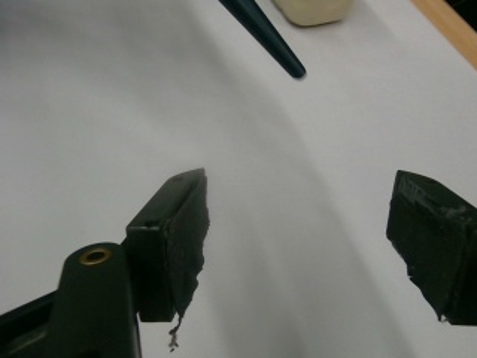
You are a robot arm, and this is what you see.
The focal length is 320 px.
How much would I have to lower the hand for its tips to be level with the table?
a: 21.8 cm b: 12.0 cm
b
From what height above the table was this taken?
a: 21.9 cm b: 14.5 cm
a
